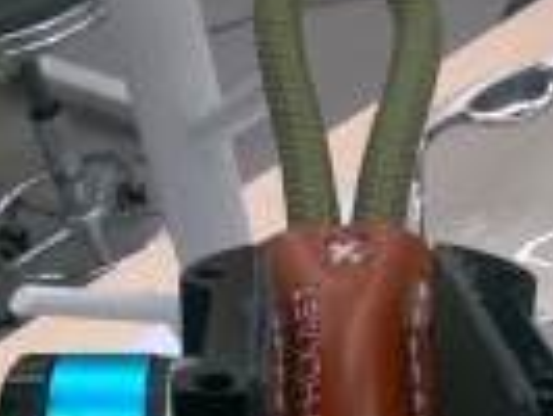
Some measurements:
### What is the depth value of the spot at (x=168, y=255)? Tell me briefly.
Estimated at 50.8 centimetres.

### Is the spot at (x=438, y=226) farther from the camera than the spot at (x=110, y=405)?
yes

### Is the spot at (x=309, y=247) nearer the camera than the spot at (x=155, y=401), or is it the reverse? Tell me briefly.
The spot at (x=155, y=401) is closer.

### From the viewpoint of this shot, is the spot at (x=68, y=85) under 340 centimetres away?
yes

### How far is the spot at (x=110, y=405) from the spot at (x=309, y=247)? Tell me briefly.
Just about 3.3 centimetres.

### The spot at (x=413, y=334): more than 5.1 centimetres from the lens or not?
yes

